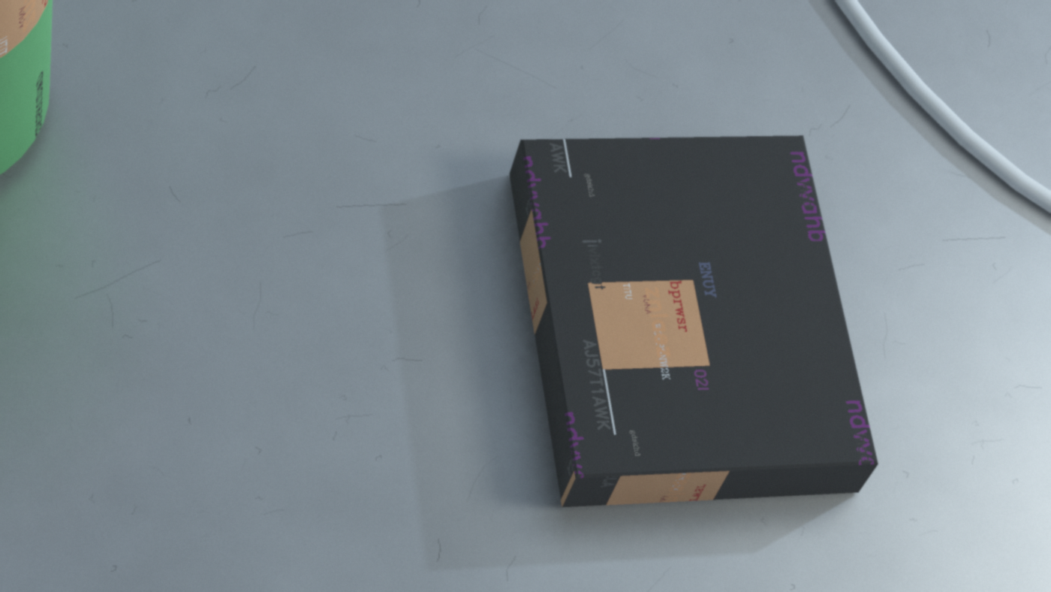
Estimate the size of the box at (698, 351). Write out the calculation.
Physical size: about 12.1 cm
Edge pixels: (664, 137), (722, 498)
Size in pixels = sqrt((722 - 664)^2 + (498 - 137)^2) = 366 px
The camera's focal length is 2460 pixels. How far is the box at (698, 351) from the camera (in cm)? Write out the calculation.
Depth = focal length * physical size / size in pixels = 2460 * 12.1 / 366 = 81.3 cm
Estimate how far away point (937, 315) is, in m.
0.803
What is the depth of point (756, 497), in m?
0.756
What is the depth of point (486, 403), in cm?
75.6
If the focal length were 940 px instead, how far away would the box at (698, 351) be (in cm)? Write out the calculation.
Depth = focal length * physical size / size in pixels = 940 * 12.1 / 366 = 31.1 cm
